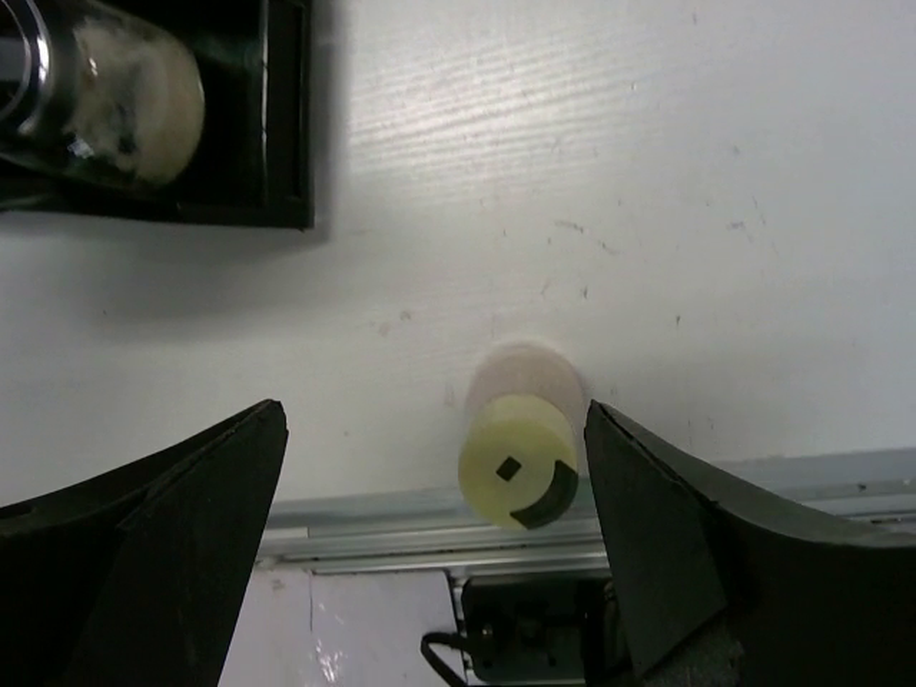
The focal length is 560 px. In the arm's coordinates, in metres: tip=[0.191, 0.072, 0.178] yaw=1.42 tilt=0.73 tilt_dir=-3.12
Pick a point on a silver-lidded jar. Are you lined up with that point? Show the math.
Silver-lidded jar: at (100, 86)
Where the gripper would land if lowered vertically: (493, 330)
Offset right in the image ≈ -0.154 m
Offset up in the image ≈ 0.109 m
Image right, in the arm's axes = (cos(yaw), sin(yaw)) = (cos(1.42), sin(1.42)) = (0.150, 0.989)
Image up, in the arm's axes = (-sin(yaw), cos(yaw)) = (-0.989, 0.150)
Move = offset right * image right + offset up * image up = -0.154 * (0.150, 0.989) + 0.109 * (-0.989, 0.150) = (-0.131, -0.136) m
New position = tip + move = (0.191, 0.072) + (-0.131, -0.136) = (0.060, -0.064) m
Length of the move = sqrt((-0.131)^2 + (-0.136)^2) = 0.189 m
Lined up (within 0.02 m)? 0.189 >= 0.02, so no
